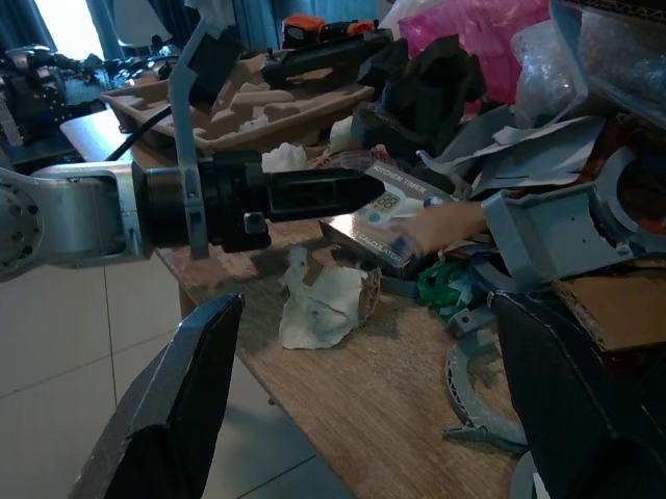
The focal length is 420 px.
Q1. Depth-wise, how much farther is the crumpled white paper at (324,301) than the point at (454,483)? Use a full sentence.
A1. The depth of the crumpled white paper at (324,301) exceeds that of the point at (454,483) by 8.6 cm.

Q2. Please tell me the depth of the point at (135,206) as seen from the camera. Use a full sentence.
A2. Along the camera's viewing axis, the point at (135,206) is 23.1 cm out.

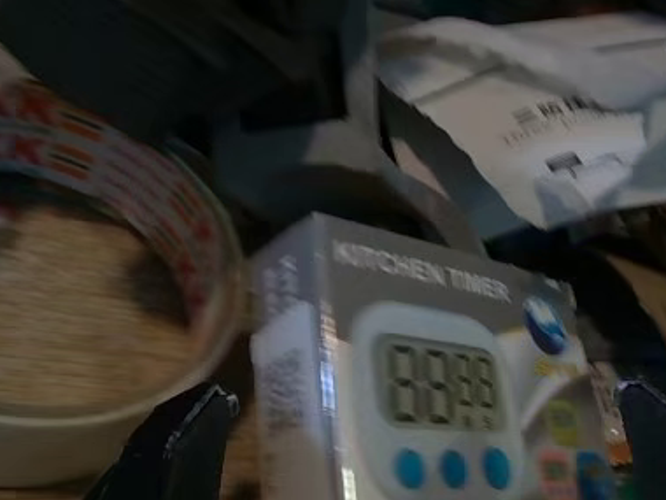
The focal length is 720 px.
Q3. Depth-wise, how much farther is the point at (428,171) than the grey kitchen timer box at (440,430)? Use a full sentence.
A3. The depth of the point at (428,171) exceeds that of the grey kitchen timer box at (440,430) by 6.3 cm.

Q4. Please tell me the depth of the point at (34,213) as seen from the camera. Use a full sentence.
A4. Along the camera's viewing axis, the point at (34,213) is 17.5 cm out.

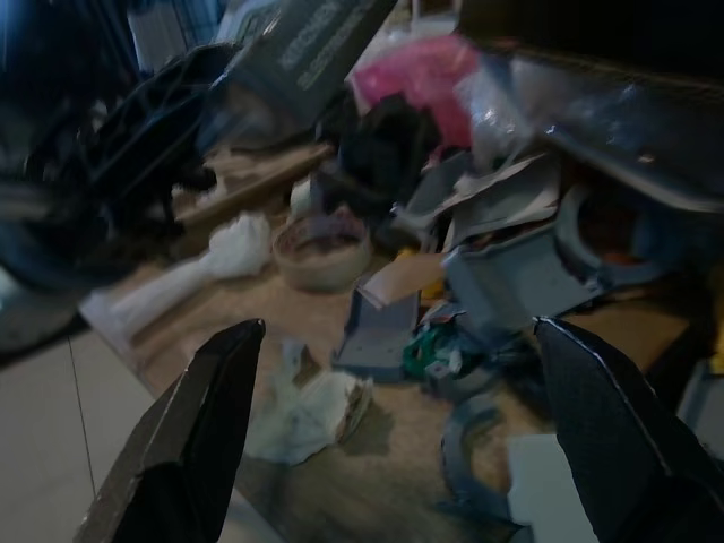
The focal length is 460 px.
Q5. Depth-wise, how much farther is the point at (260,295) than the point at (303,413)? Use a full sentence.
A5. The depth of the point at (260,295) exceeds that of the point at (303,413) by 11.1 cm.

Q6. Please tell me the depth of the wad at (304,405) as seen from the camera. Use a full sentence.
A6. Along the camera's viewing axis, the wad at (304,405) is 24.4 cm out.

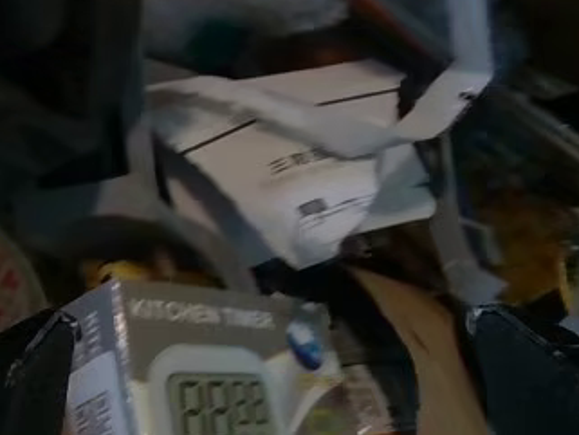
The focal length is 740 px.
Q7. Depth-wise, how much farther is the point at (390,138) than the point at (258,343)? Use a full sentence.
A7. The depth of the point at (390,138) exceeds that of the point at (258,343) by 4.6 cm.

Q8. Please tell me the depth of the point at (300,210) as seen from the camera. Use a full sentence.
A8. Along the camera's viewing axis, the point at (300,210) is 22.5 cm out.

